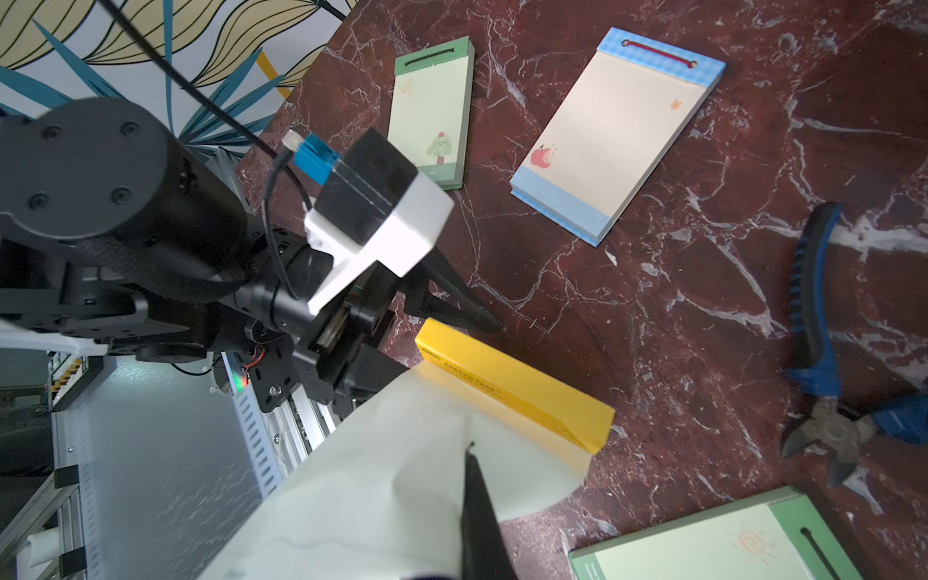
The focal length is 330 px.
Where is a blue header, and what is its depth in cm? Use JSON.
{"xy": [703, 73], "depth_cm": 23.8}
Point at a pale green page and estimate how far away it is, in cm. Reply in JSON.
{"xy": [739, 544], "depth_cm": 19.2}
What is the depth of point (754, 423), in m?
0.209
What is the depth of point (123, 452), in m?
0.500
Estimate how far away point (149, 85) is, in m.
0.438
